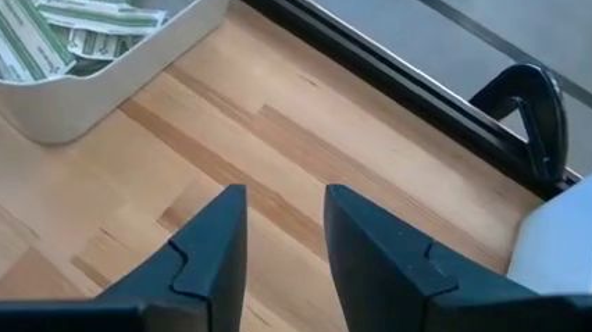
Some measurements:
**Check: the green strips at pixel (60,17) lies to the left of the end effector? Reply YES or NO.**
YES.

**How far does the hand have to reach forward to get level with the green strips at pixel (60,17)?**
20.9 cm.

